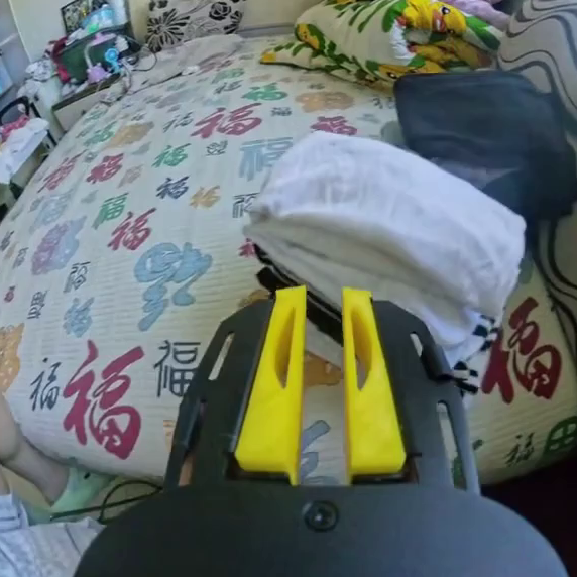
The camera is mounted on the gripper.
Query: The point at (537, 144): less than 0.2 meters from camera? Answer yes or no.
Result: no
Query: Based on this photo, what's the distance between the point at (412, 90) and the point at (82, 207)?
Result: 0.882 meters
Query: Which is further off, the point at (420, 515) or the point at (412, 90)?
Result: the point at (412, 90)
Query: the depth at the point at (242, 180)?
Result: 0.637 meters
Query: Which one's nearer, the point at (82, 207) or the point at (505, 389)?
Result: the point at (505, 389)
Query: Tell me the distance between the point at (505, 389) and the point at (444, 85).
Result: 0.549 meters
